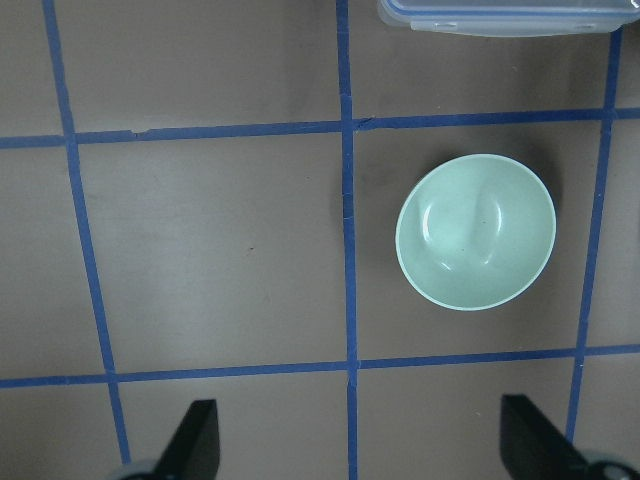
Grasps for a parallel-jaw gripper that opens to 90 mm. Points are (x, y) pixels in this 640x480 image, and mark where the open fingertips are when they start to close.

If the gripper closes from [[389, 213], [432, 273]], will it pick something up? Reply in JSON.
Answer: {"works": false, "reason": "too_narrow"}

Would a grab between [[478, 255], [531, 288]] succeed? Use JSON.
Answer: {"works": true}

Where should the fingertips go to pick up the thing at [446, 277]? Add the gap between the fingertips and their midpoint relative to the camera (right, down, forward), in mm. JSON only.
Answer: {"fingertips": [[372, 245], [450, 243]], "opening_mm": 70, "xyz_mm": [80, 4, 418]}

